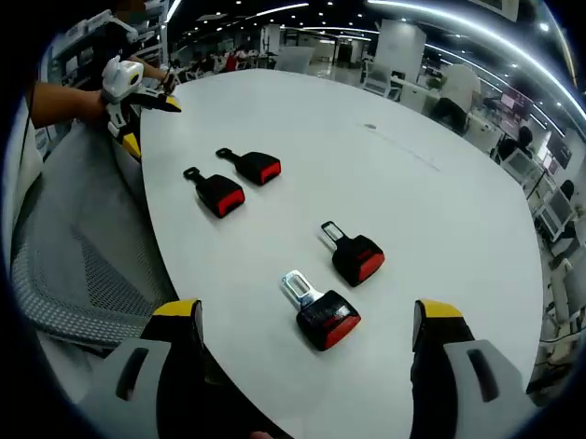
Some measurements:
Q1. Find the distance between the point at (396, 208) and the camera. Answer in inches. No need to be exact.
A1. 13 inches

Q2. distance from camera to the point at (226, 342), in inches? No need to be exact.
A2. 7 inches

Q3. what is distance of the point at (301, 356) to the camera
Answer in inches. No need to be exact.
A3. 6 inches

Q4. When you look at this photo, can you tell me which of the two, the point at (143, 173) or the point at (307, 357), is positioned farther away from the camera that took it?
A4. The point at (143, 173)

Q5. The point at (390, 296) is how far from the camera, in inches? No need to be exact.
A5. 8 inches

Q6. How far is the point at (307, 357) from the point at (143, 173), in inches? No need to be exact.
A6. 19 inches

